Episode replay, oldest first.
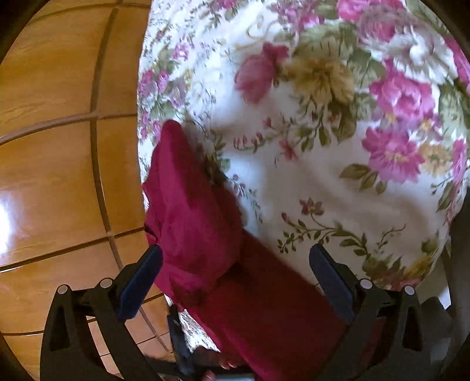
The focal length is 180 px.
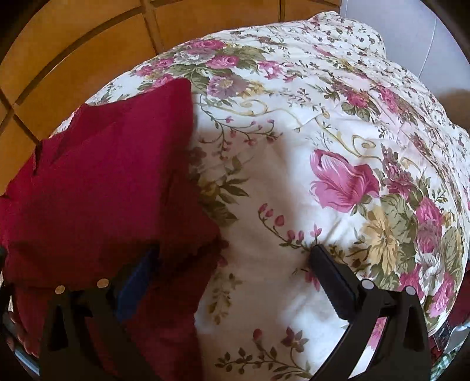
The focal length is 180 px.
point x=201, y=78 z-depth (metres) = 0.197
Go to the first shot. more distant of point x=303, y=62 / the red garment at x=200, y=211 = red garment at x=200, y=211
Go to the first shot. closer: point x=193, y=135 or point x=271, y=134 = point x=271, y=134
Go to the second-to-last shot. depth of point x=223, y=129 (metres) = 0.174
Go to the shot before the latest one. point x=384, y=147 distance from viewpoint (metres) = 0.078
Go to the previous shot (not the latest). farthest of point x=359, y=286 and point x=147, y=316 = point x=147, y=316
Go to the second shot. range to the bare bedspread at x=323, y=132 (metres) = 0.141
